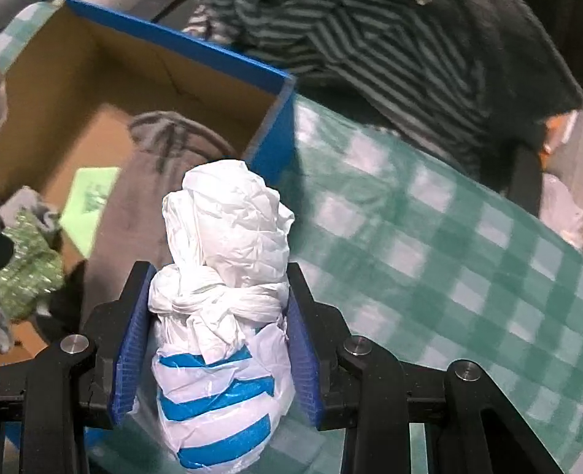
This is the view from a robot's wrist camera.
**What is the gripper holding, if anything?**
It is holding a crumpled white plastic-looking bundle with blue stripes.

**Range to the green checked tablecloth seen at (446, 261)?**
approx. 30.6 cm

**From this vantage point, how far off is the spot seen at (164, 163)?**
approx. 26.6 cm

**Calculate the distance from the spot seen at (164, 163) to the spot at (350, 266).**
approx. 16.7 cm

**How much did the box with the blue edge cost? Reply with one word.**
Unknown

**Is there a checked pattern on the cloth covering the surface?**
Yes, the cloth has a green and white checked pattern.

